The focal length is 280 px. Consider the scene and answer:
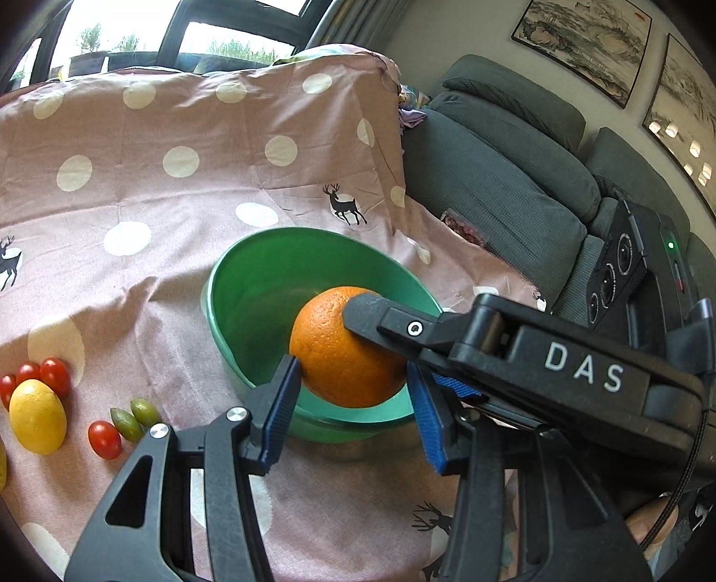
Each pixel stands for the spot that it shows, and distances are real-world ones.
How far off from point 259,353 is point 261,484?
0.381ft

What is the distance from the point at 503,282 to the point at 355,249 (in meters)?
0.43

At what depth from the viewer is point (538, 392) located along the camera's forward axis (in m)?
0.04

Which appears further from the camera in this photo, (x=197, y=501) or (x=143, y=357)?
(x=143, y=357)

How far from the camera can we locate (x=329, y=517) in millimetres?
124

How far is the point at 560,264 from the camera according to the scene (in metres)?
0.55

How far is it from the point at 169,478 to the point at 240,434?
0.03 metres

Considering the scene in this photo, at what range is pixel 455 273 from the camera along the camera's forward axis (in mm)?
552

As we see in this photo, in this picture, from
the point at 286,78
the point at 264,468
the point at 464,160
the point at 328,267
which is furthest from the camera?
the point at 464,160

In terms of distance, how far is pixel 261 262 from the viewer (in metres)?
0.24

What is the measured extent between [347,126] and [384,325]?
1.717ft

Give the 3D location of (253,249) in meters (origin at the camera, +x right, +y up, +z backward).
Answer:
(-0.089, 0.037, -0.219)

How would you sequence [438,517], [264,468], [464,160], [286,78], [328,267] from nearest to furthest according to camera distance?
[264,468], [438,517], [328,267], [286,78], [464,160]

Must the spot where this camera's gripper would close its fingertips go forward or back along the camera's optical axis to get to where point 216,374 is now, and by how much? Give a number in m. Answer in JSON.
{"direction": "forward", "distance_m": 0.045}

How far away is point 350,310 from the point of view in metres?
0.11

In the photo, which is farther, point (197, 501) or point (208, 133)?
point (208, 133)

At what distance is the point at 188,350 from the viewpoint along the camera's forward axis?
0.17 meters

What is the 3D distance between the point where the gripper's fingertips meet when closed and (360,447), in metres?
0.10

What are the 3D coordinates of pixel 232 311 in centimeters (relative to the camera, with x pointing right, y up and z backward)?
(-10.9, -1.6, -22.0)

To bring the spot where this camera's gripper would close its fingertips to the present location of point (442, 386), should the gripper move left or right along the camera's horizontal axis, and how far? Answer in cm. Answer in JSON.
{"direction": "right", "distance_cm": 3.0}

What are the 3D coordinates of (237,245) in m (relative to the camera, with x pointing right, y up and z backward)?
(-0.094, 0.037, -0.196)

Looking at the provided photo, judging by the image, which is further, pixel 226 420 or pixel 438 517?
pixel 438 517

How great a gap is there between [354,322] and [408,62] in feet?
4.47

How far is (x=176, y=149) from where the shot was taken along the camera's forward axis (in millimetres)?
334

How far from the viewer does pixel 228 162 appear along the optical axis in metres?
0.40

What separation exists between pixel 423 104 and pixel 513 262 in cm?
66.5

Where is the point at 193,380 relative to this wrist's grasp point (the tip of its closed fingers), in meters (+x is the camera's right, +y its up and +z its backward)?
(-0.109, -0.022, -0.020)
